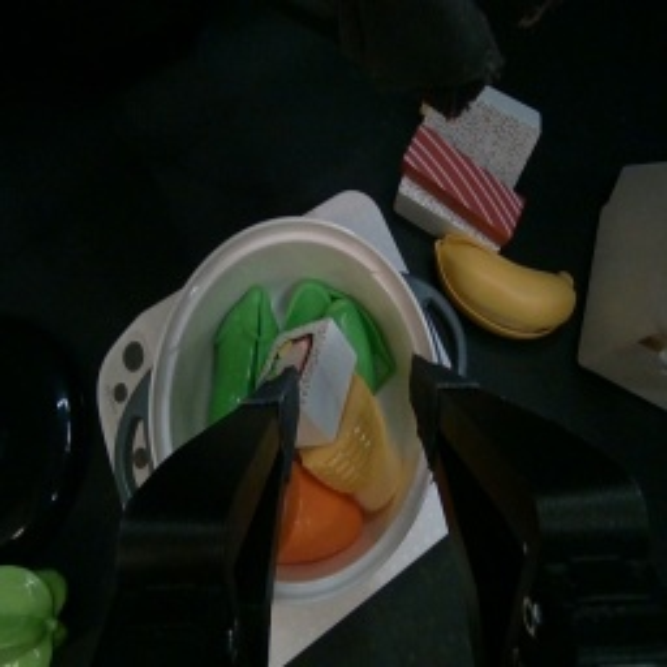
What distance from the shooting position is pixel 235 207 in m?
0.310

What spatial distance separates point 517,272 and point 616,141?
0.543 ft

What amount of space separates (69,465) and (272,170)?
0.671ft

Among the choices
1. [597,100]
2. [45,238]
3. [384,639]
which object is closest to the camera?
[384,639]

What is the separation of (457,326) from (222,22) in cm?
28.4

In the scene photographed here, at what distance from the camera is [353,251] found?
0.702 feet

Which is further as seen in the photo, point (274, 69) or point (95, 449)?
point (274, 69)

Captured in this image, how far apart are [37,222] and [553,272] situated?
15.24 inches

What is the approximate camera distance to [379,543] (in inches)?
7.38

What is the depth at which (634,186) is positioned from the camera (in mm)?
296

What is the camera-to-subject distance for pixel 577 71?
0.367 metres

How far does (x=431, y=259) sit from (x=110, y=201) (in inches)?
9.58

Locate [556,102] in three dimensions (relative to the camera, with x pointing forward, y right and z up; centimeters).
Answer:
(35.5, 19.3, 15.0)

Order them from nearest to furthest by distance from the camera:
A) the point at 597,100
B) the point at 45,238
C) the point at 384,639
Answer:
the point at 384,639
the point at 45,238
the point at 597,100

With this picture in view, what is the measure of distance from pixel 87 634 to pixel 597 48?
527 millimetres

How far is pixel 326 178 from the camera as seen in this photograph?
32.1cm

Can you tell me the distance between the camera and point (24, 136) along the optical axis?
31.6 cm

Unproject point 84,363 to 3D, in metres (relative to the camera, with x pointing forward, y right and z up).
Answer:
(0.273, -0.169, -0.016)

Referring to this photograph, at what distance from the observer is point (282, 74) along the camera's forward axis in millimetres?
346

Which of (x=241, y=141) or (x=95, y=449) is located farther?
(x=241, y=141)

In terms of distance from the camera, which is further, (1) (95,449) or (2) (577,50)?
(2) (577,50)

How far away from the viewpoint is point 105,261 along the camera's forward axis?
29.3 centimetres

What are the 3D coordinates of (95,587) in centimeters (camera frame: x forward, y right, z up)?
(24.0, -14.3, -11.4)
